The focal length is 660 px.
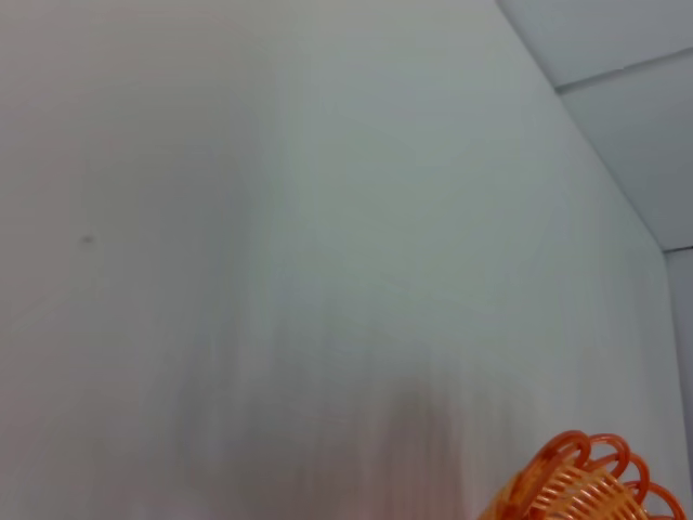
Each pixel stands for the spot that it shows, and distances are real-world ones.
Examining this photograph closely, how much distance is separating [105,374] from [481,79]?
0.286 meters

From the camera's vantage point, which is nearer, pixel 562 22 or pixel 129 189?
pixel 129 189

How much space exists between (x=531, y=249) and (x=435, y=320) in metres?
0.137

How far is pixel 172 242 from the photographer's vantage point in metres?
0.170

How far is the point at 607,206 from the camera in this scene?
1.863 ft

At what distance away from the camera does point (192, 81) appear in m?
0.185

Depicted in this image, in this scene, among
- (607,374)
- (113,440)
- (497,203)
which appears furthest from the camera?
(607,374)

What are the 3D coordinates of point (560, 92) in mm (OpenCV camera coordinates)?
(161, -124, 485)

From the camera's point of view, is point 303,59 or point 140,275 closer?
point 140,275

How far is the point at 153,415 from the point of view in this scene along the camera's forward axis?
0.511ft

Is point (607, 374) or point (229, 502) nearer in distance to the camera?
point (229, 502)

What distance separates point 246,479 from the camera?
0.579 feet

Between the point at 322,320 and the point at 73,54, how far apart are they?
10.7 cm

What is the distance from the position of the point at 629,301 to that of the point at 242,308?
1.579 feet

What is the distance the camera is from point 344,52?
25.5 centimetres

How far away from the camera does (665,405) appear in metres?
0.630

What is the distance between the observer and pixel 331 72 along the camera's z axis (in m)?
0.245

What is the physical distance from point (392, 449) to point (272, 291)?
0.079 m

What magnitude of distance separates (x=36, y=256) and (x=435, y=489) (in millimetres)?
177

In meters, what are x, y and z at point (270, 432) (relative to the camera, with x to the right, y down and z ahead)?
(-0.019, 0.048, 0.186)

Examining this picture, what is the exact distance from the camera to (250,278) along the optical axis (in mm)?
191

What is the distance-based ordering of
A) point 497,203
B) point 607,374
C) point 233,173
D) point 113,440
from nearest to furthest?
point 113,440, point 233,173, point 497,203, point 607,374

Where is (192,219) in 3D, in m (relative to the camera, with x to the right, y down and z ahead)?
(-0.039, -0.012, 0.177)
